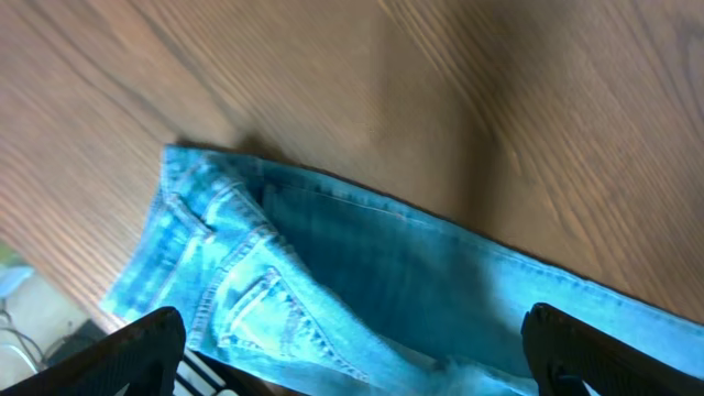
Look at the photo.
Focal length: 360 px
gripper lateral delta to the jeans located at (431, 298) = 9 centimeters to the right
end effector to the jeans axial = 24 centimeters
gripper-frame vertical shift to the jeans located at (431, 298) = 21 centimeters down
